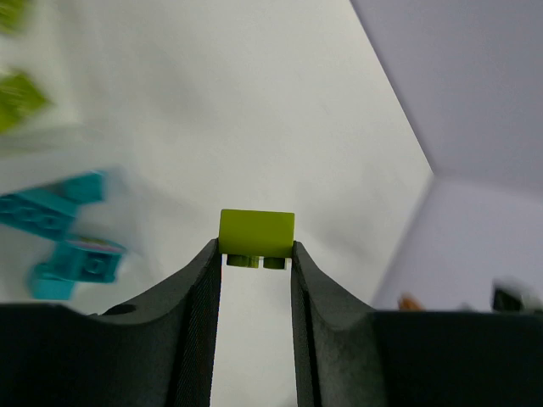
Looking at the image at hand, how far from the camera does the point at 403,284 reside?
892 mm

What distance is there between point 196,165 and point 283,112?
0.499 feet

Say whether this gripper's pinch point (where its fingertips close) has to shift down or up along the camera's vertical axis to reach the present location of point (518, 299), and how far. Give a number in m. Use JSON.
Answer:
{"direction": "down", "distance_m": 0.087}

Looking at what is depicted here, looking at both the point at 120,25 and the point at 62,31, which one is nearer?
the point at 62,31

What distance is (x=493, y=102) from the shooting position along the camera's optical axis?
1.799 ft

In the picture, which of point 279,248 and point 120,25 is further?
point 120,25

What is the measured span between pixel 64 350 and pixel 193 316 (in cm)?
4.9

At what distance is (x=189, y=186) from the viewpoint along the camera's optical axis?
15.72 inches

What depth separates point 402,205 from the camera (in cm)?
82.9

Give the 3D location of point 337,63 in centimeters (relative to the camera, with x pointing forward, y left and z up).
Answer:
(51.1, -10.3, 22.0)

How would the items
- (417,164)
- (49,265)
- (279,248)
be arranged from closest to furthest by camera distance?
(279,248) < (49,265) < (417,164)

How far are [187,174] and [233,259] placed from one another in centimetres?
26.9

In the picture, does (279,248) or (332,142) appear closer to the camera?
(279,248)

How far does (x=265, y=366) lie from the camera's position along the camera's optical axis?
2.046ft

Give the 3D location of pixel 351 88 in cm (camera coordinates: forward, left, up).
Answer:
(55.3, -13.6, 19.6)

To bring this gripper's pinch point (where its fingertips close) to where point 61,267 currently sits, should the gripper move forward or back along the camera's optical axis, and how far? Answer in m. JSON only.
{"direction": "forward", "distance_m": 0.145}

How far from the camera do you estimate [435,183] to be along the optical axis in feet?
3.039

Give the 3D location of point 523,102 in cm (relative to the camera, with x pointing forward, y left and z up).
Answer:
(51.6, -39.9, 16.3)

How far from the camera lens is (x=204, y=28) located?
1.157 feet

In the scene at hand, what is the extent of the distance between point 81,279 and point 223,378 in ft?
1.130

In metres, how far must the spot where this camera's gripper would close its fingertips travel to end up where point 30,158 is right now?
0.177

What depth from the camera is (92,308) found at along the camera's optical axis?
35.1cm

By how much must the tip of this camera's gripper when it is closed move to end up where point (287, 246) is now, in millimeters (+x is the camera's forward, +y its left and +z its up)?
(-8, -13, 0)

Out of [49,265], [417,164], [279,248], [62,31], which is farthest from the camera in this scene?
[417,164]

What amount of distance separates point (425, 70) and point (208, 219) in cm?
44.0

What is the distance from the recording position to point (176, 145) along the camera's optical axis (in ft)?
1.219

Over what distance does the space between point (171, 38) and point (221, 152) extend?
137 mm
